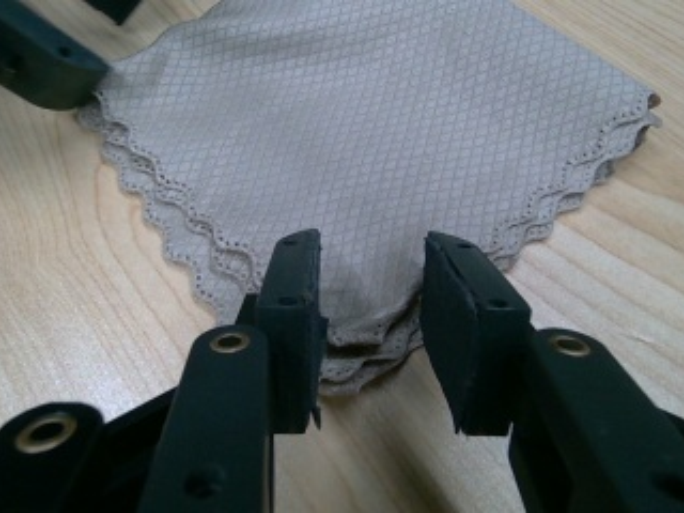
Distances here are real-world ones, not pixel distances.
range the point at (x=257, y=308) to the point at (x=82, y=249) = 3 inches
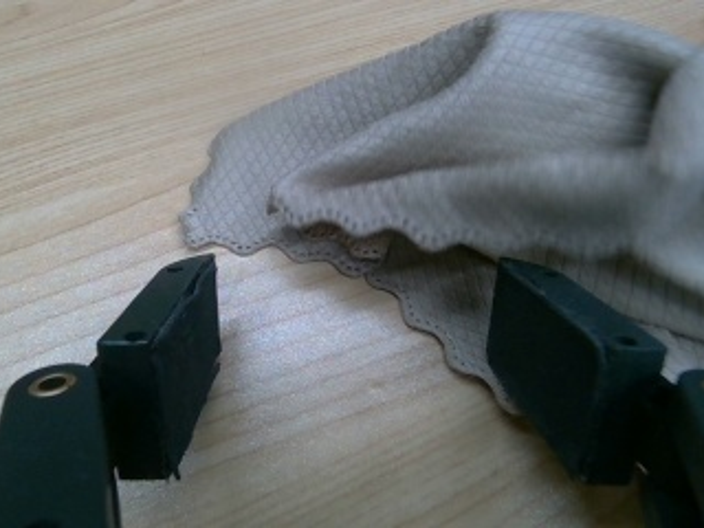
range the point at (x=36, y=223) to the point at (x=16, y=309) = 1 inch
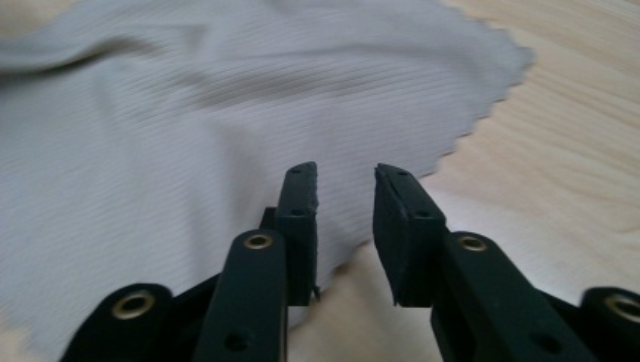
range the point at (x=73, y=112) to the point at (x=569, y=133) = 9 inches
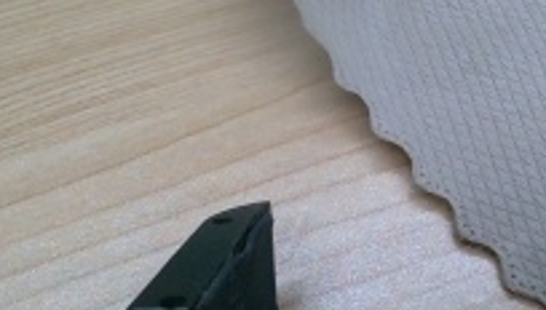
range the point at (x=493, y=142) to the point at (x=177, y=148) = 3 inches
